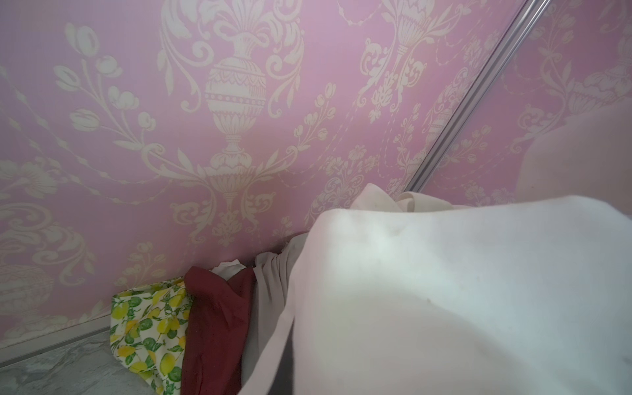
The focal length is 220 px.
Measured from the camera, the closer of point [74, 239] and point [402, 15] is point [74, 239].
Measured from the camera, the closer of point [276, 179] and point [241, 308] is point [241, 308].
The image puts point [364, 92] at a depth of 412 mm.
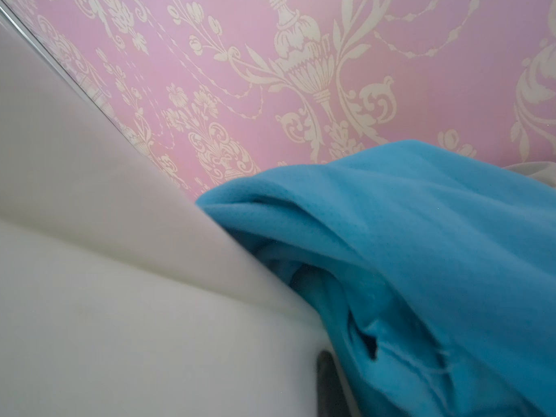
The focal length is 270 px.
Measured from the camera, the closer of point [189, 51] and point [299, 93] is point [299, 93].
Measured from the camera, the closer of point [190, 147] and point [393, 65] is point [393, 65].
The image puts point [336, 2] at a depth of 262 mm.
